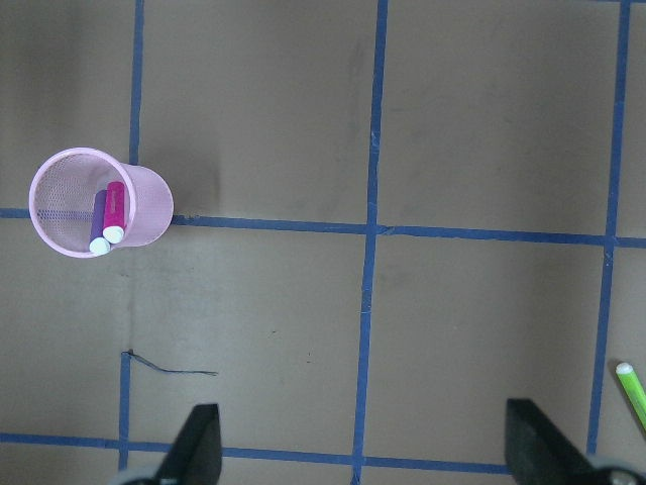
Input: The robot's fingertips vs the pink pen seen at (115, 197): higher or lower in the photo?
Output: lower
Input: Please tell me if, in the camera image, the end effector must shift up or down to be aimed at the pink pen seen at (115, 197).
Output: up
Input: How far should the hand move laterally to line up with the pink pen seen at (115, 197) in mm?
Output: left: 192
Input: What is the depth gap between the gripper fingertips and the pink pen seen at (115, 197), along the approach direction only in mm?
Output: 248
